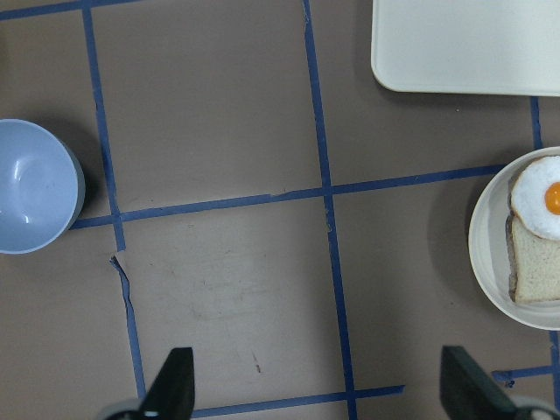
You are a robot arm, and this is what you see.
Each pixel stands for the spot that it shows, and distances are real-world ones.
What is the Euclidean distance between the point at [500, 386] and the point at [122, 122]? Tell me briefly.
=> Estimated: 52.7 centimeters.
Quick one: depth of the point at [514, 143]? Tell me briefly.
=> About 45.3 centimeters from the camera.
how far the point at [24, 302] from the point at [395, 118]
Tell me briefly.
=> ~47.2 centimeters
